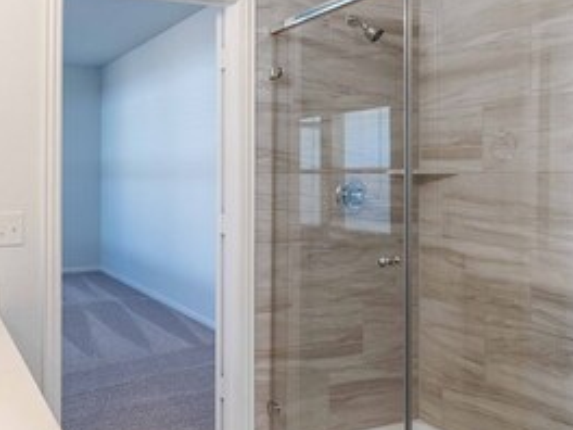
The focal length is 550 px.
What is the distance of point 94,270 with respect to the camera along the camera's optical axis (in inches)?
251

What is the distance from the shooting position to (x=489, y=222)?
2.58m

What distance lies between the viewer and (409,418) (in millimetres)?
2220

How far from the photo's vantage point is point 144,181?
213 inches

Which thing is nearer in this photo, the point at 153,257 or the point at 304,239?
the point at 304,239

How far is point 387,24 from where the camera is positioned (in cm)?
252

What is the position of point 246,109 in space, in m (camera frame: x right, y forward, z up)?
(-0.19, 2.29, 0.44)

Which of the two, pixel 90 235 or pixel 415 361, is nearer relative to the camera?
pixel 415 361

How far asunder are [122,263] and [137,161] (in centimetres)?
121

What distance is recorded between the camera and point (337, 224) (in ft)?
8.48

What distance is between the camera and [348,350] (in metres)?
2.62

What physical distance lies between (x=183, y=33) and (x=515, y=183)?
3.21 meters

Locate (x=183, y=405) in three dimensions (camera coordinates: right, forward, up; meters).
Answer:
(-0.57, 2.91, -1.01)

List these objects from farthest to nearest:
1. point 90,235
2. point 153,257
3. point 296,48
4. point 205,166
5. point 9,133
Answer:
point 90,235 > point 153,257 > point 205,166 > point 296,48 > point 9,133

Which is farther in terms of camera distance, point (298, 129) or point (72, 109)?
point (72, 109)

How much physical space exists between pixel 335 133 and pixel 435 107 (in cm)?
45

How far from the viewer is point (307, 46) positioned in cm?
242

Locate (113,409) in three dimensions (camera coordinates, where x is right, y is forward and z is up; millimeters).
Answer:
(-908, 2744, -1017)

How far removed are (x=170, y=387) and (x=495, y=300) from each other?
1707 mm

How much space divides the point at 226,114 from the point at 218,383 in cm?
116

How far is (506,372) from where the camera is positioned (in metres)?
2.56

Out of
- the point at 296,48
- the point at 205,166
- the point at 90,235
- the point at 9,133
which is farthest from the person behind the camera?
the point at 90,235

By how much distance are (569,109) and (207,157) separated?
2.62 meters
